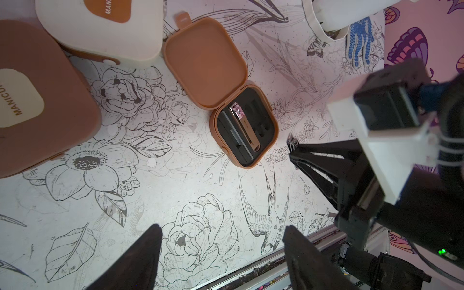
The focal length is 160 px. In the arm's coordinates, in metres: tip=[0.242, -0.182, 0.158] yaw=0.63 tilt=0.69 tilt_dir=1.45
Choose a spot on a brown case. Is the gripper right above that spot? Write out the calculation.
Brown case: pixel (205, 62)
Spot straight below the gripper: (171, 183)
Error right in the image ≈ 0.047 m
Error up in the image ≈ 0.165 m
Image right, in the arm's axes = (cos(yaw), sin(yaw)) = (cos(0.63), sin(0.63)) = (0.808, 0.589)
Image up, in the arm's axes = (-sin(yaw), cos(yaw)) = (-0.589, 0.808)
Move = error right * image right + error up * image up = 0.047 * (0.808, 0.589) + 0.165 * (-0.589, 0.808) = (-0.059, 0.161) m
New position = tip + move = (0.242, -0.182) + (-0.059, 0.161) = (0.183, -0.021) m
Distance to move = sqrt((-0.059)^2 + 0.161^2) = 0.171 m
Lined up (within 0.02 m)? 0.171 >= 0.02, so no
